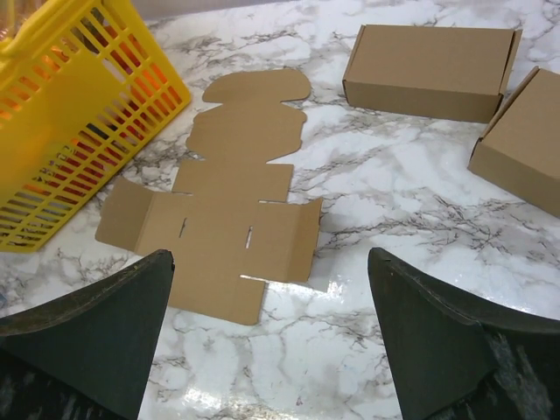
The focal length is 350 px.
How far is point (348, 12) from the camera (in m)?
0.54
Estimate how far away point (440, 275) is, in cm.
37.2
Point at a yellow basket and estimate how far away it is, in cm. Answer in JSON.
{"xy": [90, 87], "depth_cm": 43.6}
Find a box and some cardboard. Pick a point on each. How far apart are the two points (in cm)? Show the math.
Box: pixel (516, 153), depth ~ 33.0 cm
Cardboard: pixel (448, 73), depth ~ 39.1 cm
Offset across the image ~ 10.8 cm
Depth offset = 39.1 - 33.0 = 6.1 cm
Total distance = sqrt(offset across the image**2 + depth offset**2) = sqrt(10.8**2 + 6.1**2) = 12.4 cm
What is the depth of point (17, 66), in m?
0.36
